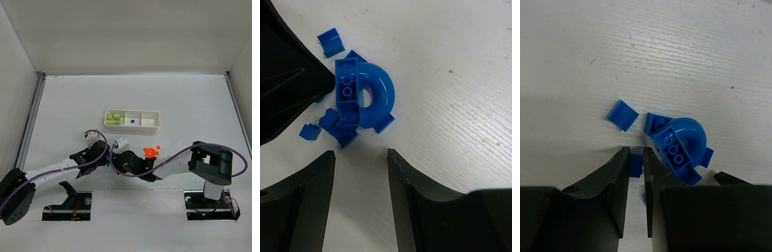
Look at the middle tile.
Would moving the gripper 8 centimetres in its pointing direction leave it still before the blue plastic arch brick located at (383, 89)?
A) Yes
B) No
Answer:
B
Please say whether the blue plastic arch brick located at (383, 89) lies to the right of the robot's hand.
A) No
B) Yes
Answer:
B
